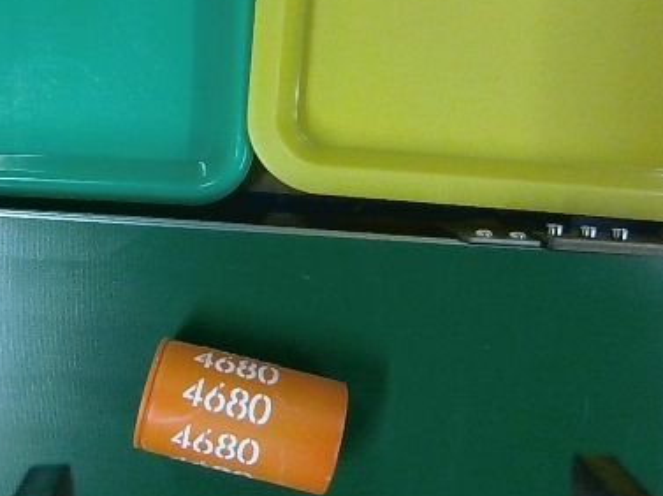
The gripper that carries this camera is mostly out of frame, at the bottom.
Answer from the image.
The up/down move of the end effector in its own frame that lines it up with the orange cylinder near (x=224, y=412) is 5.4 cm down.
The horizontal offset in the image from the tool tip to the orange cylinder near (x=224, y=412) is 2.6 cm left.
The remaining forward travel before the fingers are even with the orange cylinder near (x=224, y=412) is 16.9 cm.
